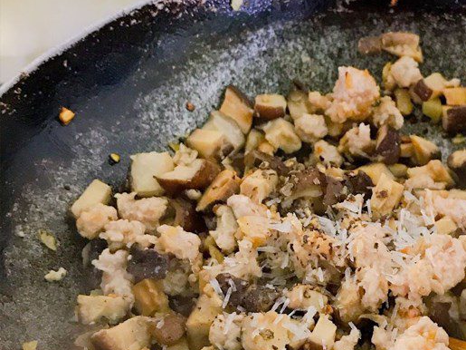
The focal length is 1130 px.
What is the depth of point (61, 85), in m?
0.40
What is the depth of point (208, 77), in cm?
43.2
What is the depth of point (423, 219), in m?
0.39
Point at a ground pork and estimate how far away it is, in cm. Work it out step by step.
Pixel: (353, 95)
Opposite edges: (338, 121), (366, 70)
Size in the image = sqrt((366 - 338)^2 + (121 - 70)^2) = 58 px
Actual size ≈ 2.2 cm
Depth = focal length * actual size / size in the image = 1130 * 2.2 / 58 = 42.9 cm
